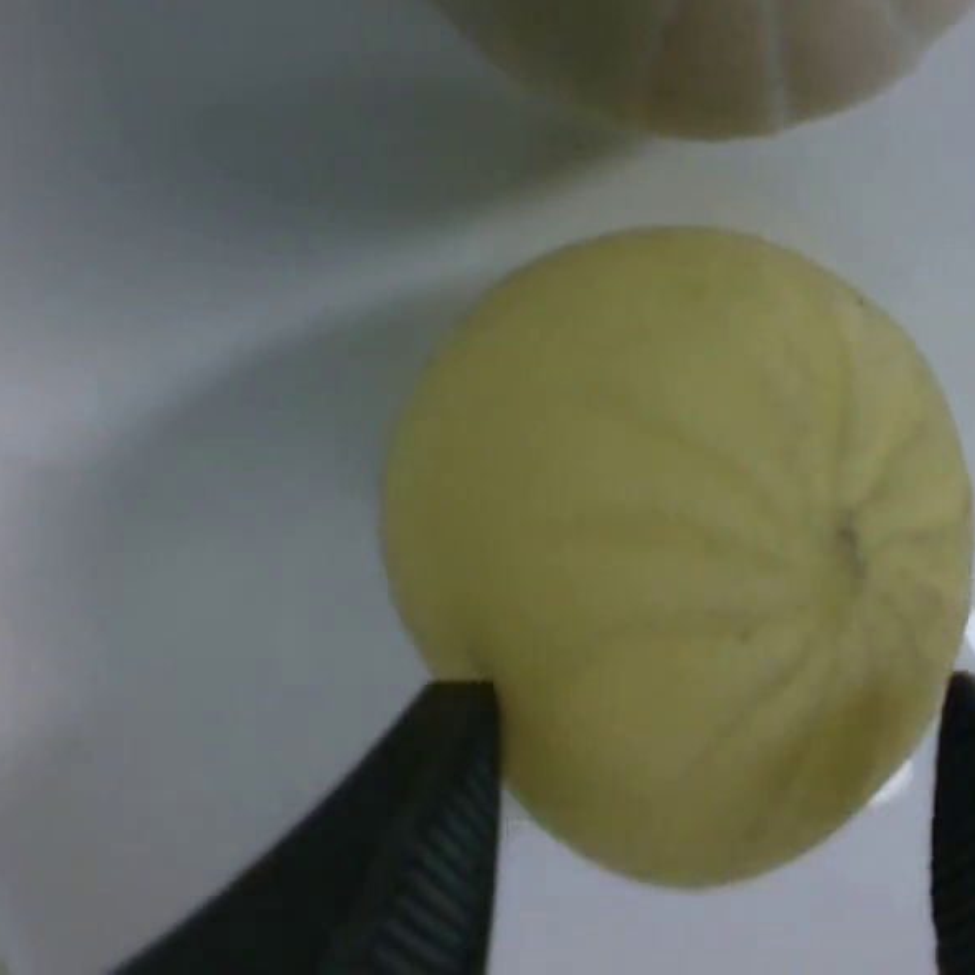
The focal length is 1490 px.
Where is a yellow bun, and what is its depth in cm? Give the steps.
Position in the image: (677, 507)
Endpoints: (514, 272), (868, 796)
Size in pixels = sqrt((868 - 514)**2 + (796 - 272)**2) = 632 px
Physical size ~ 5.0 cm
Depth = focal length * physical size / size in pixels = 1490 * 5.0 / 632 = 11.8 cm
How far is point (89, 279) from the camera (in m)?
0.136
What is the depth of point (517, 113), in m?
0.137
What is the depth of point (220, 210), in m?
0.136
